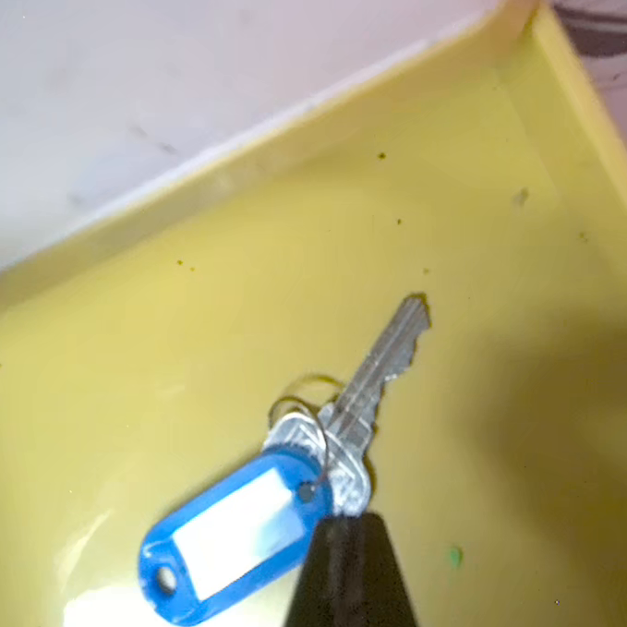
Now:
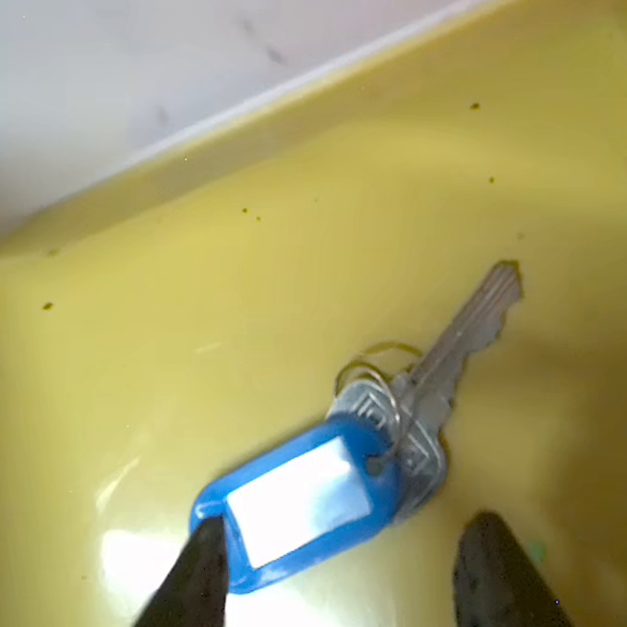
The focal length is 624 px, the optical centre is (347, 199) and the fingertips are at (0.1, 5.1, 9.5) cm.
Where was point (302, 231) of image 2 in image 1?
[234, 278]
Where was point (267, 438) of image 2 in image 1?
[208, 475]
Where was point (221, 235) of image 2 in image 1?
[158, 287]
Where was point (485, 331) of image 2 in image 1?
[399, 359]
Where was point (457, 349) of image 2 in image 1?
[375, 377]
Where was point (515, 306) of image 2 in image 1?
[424, 334]
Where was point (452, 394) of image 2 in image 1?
[374, 419]
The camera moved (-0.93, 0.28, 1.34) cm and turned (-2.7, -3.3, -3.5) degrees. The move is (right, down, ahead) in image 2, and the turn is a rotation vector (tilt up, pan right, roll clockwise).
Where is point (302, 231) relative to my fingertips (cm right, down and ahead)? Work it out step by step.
In image 1: (234, 278)
Lens distortion: small
With the camera's turn undone = (234, 278) rotated by (2.7, 3.3, 3.5) degrees = (268, 242)
Disparity in x = 268 - 302 = -34 px
Pixels from centre = 268 - 347 = -79 px
Depth = (focal length * move right - pixels from centre * move ahead) / disparity = (624 * (-0.93) - (-79) * 1.34) / (-34) = (-580.32 - (-105.86)) / (-34) = -474.46 / (-34) = 14.0 cm
Right of the camera = (x - centre x) * depth / focal length = (302 - 347) * 14.0 / 624 = -1.0 cm
Down from the camera = (y - centre y) * depth / focal length = (231 - 199) * 14.0 / 624 = 0.7 cm
Offset = (right, down, depth) - fingertips = (-1.0, 0.7, 14.0) - (0.1, 5.1, 9.5) = (-1.1, -4.4, 4.5) cm
Is that point where the fingertips would close? no
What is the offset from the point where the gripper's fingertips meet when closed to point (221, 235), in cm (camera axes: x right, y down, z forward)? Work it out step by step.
In image 1: (158, 287)
Lens distortion: small
With the camera's turn undone = (158, 287) rotated by (2.7, 3.3, 3.5) degrees = (193, 246)
Disparity in x = 193 - 221 = -28 px
Pixels from centre = 193 - 347 = -154 px
Depth = (focal length * move right - pixels from centre * move ahead) / disparity = (624 * (-0.93) - (-154) * 1.34) / (-28) = (-580.32 - (-206.36)) / (-28) = -373.96 / (-28) = 13.4 cm
Right of the camera = (x - centre x) * depth / focal length = (221 - 347) * 13.4 / 624 = -2.7 cm
Down from the camera = (y - centre y) * depth / focal length = (235 - 199) * 13.4 / 624 = 0.8 cm
Offset = (right, down, depth) - fingertips = (-2.7, 0.8, 13.4) - (0.1, 5.1, 9.5) = (-2.8, -4.3, 3.9) cm
Is that point where the fingertips would close? no
